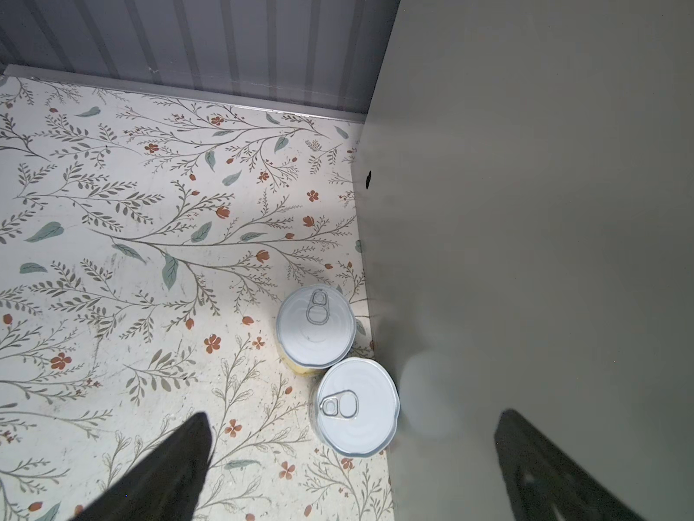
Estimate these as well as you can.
Need to know the nearer one: the mat at (72, 270) or the pale can at (358, 407).
pale can

Given pixel (250, 417) and pixel (492, 493), return the one farther from the camera.
pixel (250, 417)

What's the depth of pixel (611, 53) in this frame, in mm? Digits only.
93

What distance is the yellow-label can at (315, 324) from the camera at, in mm? Digits only.
275

Guess how far pixel (133, 377) is from the lens. [mm] Digits only.
281

Is distance camera to pixel (82, 374) smaller than 100 millimetres? Answer yes or no.
no

